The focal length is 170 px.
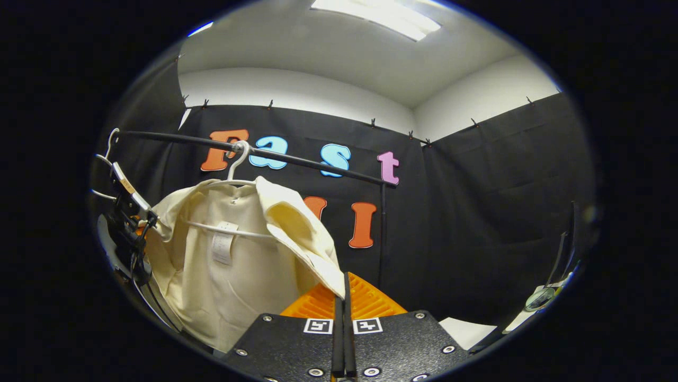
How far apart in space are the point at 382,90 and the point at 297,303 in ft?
8.423

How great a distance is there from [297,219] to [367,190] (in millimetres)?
975

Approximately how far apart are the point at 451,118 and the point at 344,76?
1.469m

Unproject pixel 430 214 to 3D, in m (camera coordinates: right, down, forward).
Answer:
(0.741, 0.179, 1.241)

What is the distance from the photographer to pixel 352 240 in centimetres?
101.6

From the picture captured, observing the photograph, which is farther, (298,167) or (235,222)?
(298,167)

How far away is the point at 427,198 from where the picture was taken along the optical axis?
1.269 metres

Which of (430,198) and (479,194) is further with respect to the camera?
(430,198)

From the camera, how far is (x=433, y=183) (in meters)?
1.265

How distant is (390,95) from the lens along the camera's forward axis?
6.428 ft

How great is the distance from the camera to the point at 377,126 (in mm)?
1244

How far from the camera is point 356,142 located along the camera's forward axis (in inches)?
45.75

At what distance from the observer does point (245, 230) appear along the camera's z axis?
254 mm

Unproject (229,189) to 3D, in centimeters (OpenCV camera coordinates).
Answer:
(-22.3, -1.3, 28.7)

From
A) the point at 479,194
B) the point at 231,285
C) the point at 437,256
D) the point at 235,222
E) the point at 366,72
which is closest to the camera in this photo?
the point at 231,285

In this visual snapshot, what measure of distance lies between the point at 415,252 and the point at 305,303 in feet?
4.117

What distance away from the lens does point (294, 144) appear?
1.021 m

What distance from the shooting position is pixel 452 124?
144.8 centimetres

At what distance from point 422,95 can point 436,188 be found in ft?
5.383

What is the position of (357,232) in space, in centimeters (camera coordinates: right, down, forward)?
(11.1, 26.6, 103.5)

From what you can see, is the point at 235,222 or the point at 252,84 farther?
the point at 252,84

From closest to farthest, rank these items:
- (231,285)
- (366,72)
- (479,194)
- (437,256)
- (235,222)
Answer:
(231,285), (235,222), (479,194), (437,256), (366,72)

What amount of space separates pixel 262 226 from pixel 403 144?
135.7 centimetres
